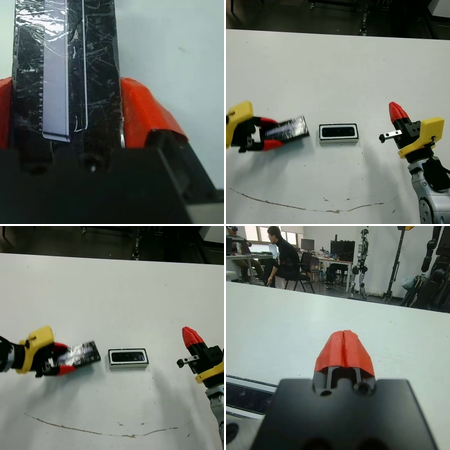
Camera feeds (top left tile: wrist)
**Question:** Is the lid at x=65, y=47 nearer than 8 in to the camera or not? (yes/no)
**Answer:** yes

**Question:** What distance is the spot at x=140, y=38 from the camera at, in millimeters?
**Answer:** 171 mm or so.

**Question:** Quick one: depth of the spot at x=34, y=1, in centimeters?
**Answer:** I'd say 11.2 cm.

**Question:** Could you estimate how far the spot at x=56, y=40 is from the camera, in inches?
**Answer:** It's roughly 4.3 in from the lens.

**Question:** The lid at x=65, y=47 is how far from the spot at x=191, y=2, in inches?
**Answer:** I'd say 5.1 in.

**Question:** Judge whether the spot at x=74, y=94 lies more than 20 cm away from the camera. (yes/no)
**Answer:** no

